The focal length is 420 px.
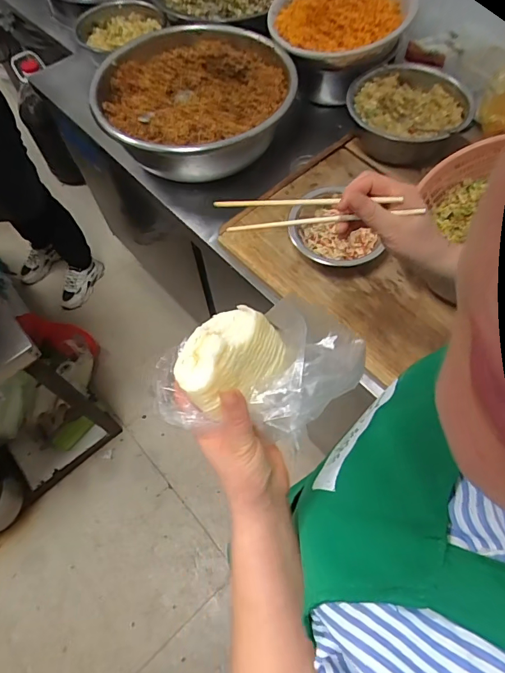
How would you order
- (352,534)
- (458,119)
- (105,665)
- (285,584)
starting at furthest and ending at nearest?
(105,665) → (458,119) → (285,584) → (352,534)

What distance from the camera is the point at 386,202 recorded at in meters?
0.407

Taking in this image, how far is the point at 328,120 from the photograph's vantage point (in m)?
1.049

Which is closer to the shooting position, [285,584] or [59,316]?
[285,584]

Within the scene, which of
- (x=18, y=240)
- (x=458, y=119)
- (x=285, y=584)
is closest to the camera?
(x=285, y=584)

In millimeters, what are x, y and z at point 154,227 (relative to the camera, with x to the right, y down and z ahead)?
(-409, -454, 1747)

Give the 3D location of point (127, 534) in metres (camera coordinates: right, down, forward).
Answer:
(-0.395, 0.624, 1.323)

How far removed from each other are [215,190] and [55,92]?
1.870 ft

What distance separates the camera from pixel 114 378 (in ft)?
5.227

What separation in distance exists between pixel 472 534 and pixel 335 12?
4.042 feet

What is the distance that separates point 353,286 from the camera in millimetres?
780

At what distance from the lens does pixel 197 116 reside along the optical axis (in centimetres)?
92.8

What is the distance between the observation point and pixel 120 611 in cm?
123.1

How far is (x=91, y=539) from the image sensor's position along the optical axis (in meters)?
1.311

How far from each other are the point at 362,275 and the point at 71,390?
31.91 inches

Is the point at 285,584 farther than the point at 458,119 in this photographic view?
No

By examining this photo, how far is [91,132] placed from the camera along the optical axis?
104.4 centimetres

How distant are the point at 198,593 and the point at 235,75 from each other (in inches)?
55.43

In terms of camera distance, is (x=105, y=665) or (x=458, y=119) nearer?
(x=458, y=119)

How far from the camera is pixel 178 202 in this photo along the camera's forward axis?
94.7 centimetres

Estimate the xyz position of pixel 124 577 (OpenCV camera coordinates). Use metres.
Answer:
(-0.387, 0.729, 1.268)

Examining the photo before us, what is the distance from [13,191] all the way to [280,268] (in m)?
1.027

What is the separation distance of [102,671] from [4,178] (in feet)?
4.779
